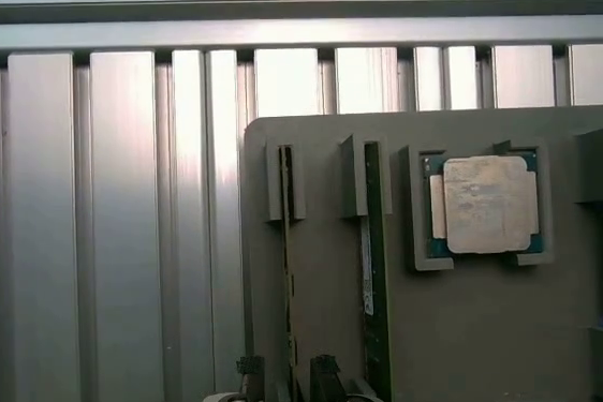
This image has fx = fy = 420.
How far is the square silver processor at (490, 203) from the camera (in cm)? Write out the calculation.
Actual size: about 4.3 cm
Endpoints: (488, 155), (492, 252)
Size in the image = sqrt((492 - 488)^2 + (252 - 155)^2) = 97 px
Distance from the camera = focal length * actual size / size in the image = 420 * 4.3 / 97 = 18.6 cm
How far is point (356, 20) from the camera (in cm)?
21.1
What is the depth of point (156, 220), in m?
0.205
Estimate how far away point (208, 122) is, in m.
0.208
